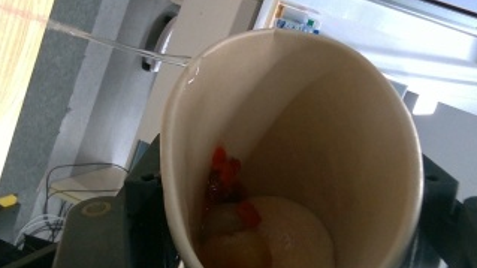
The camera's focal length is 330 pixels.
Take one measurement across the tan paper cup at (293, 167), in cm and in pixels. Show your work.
Actual size ≈ 5.8 cm
Endpoints: (162, 167), (420, 167)
Size in pixels = 420 - 162 = 258 px
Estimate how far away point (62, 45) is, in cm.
129.2
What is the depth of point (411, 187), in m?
0.072
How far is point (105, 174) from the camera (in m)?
1.863
